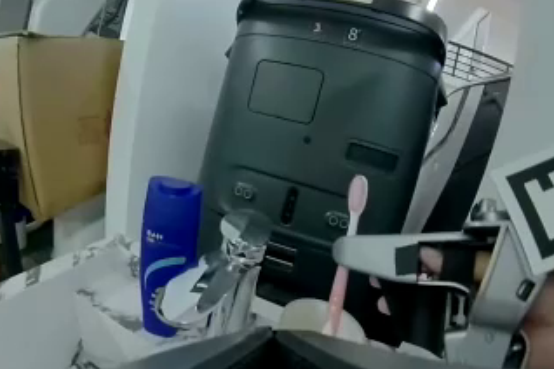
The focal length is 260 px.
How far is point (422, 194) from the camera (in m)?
0.841
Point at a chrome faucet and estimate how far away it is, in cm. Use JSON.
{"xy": [229, 270], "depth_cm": 20.9}
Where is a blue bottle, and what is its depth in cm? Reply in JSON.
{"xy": [169, 251], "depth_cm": 23.8}
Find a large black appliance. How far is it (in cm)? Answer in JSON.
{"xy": [321, 129], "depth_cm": 55.0}
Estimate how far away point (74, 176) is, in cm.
62.3
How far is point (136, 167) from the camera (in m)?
0.655
